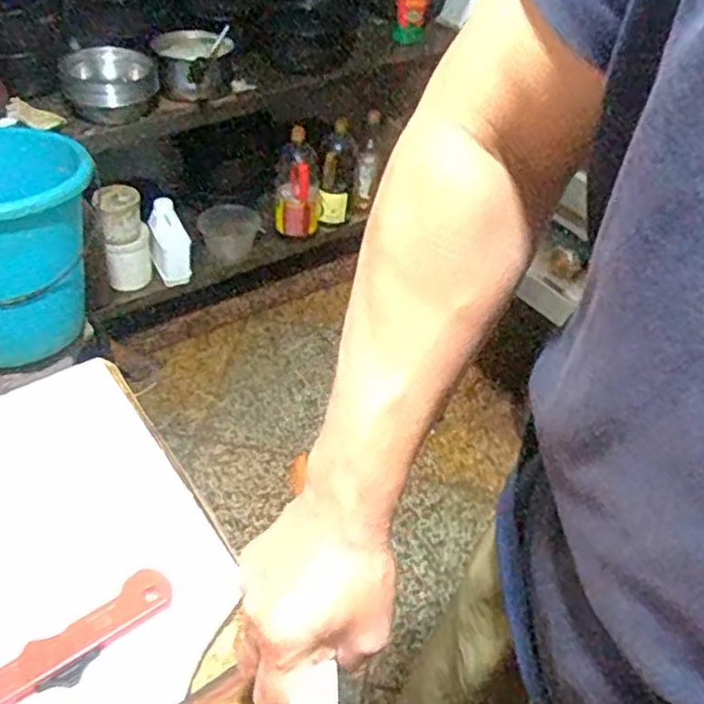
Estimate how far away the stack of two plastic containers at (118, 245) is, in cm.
167.6
